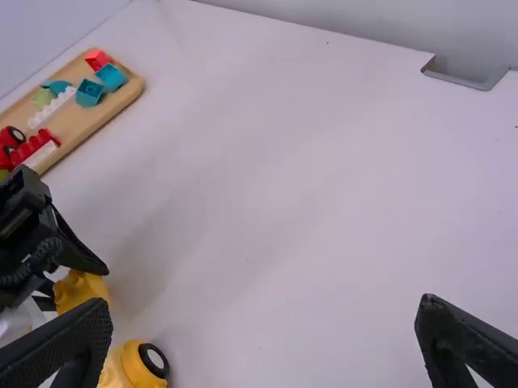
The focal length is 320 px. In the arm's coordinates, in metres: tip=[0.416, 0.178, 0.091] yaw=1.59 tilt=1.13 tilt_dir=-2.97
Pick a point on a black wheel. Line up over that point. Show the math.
Black wheel: at (153, 360)
Going straight down, the gripper lands at: (332, 376)
Offset right in the picture ≈ -0.120 m
Offset up in the picture ≈ 0.013 m
Picture right, in the arm's axes = (cos(yaw), sin(yaw)) = (cos(1.59), sin(1.59)) = (-0.019, 1.000)
Picture up, in the arm's axes = (-sin(yaw), cos(yaw)) = (-1.000, -0.019)
Move = offset right * picture right + offset up * picture up = -0.120 * (-0.019, 1.000) + 0.013 * (-1.000, -0.019) = (-0.011, -0.120) m
Goal = tip + move = (0.416, 0.178) + (-0.011, -0.120) = (0.405, 0.058) m
Length of the move = sqrt((-0.011)^2 + (-0.120)^2) = 0.121 m
Lined up to begin with (within 0.02 m)? 0.121 >= 0.02, so no
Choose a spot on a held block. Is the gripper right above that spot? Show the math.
Held block: at (81, 292)
Going straight down, the gripper lands at: (332, 376)
Offset right in the picture ≈ -0.184 m
Offset up in the picture ≈ 0.063 m
Picture right, in the arm's axes = (cos(yaw), sin(yaw)) = (cos(1.59), sin(1.59)) = (-0.019, 1.000)
Picture up, in the arm's axes = (-sin(yaw), cos(yaw)) = (-1.000, -0.019)
Move = offset right * picture right + offset up * picture up = -0.184 * (-0.019, 1.000) + 0.063 * (-1.000, -0.019) = (-0.060, -0.185) m
Goal = tip + move = (0.416, 0.178) + (-0.060, -0.185) = (0.356, -0.007) m
Length of the move = sqrt((-0.060)^2 + (-0.185)^2) = 0.194 m
Lined up (within 0.02 m)? 0.194 >= 0.02, so no
